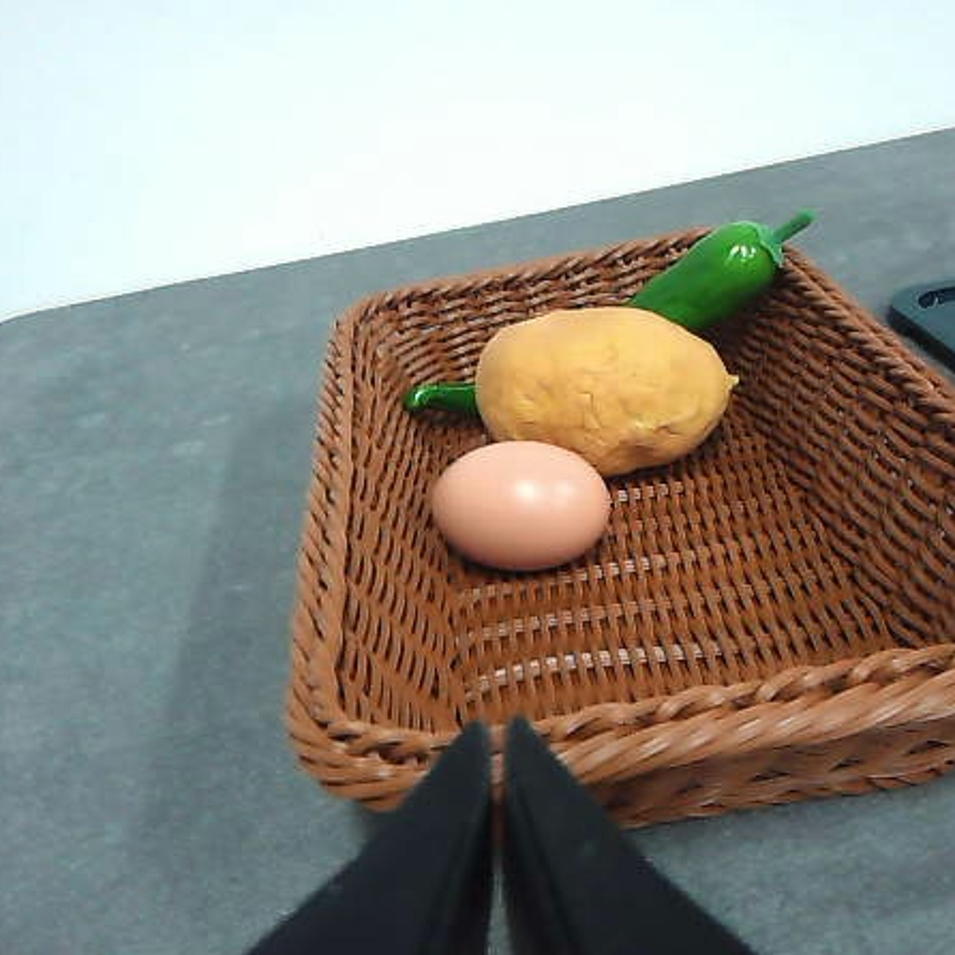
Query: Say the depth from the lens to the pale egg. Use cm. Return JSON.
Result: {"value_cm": 31.1}
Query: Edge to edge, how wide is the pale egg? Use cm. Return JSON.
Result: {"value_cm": 5.9}
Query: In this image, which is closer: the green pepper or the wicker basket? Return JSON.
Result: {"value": "wicker basket"}
